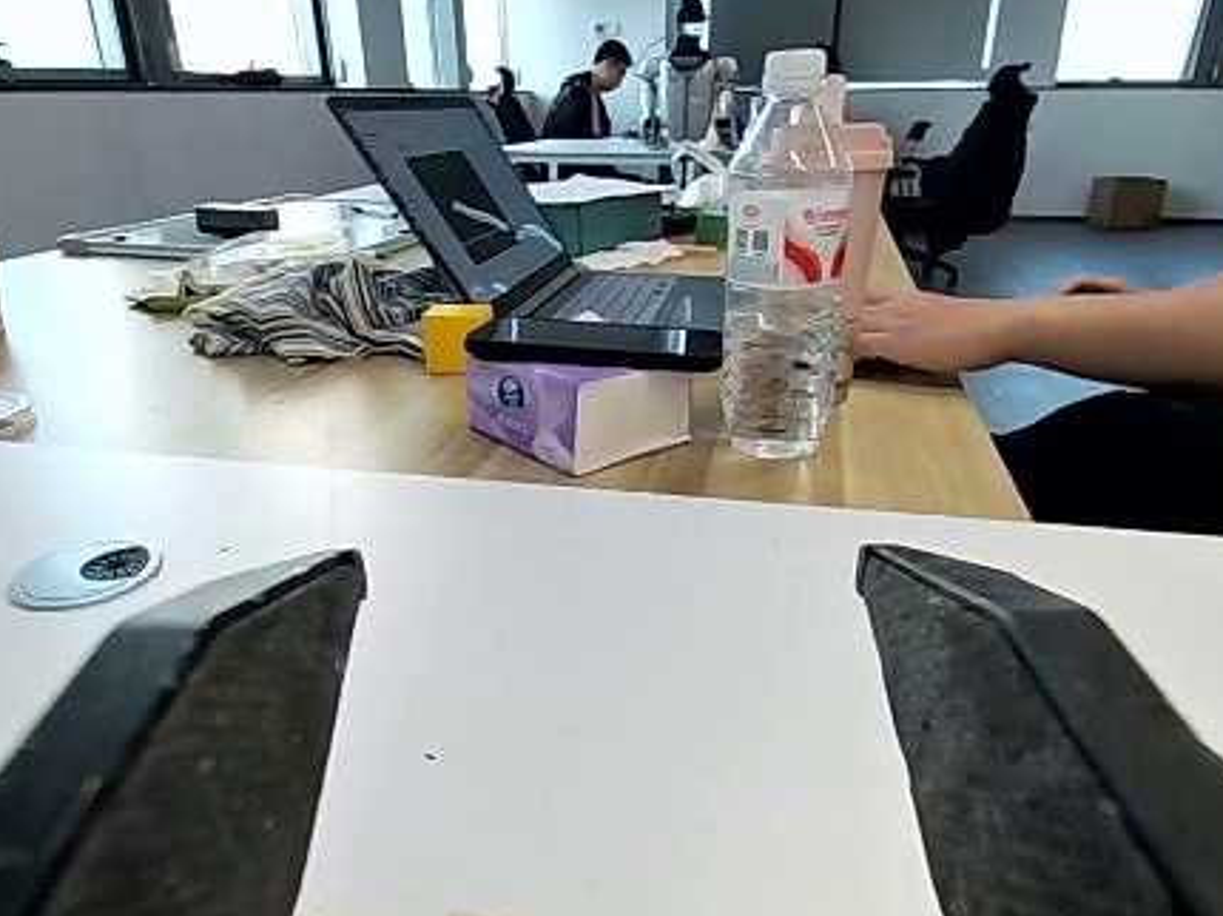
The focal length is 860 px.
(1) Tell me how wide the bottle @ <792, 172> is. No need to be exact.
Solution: 6 centimeters
